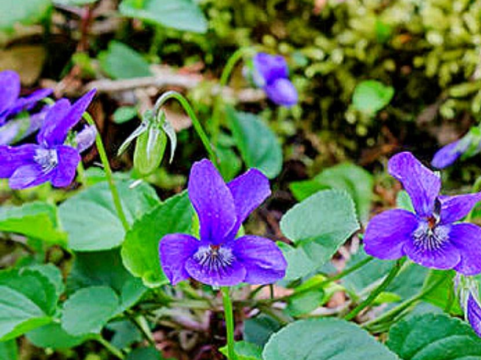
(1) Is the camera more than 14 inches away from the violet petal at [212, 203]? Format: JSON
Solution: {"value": false}
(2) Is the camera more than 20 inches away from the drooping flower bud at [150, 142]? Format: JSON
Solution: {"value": false}
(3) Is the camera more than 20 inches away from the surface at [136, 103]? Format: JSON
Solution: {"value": false}
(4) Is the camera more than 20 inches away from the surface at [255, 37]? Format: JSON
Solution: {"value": false}
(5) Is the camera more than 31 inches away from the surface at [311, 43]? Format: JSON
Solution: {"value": false}
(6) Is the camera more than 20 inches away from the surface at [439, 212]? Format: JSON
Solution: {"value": false}
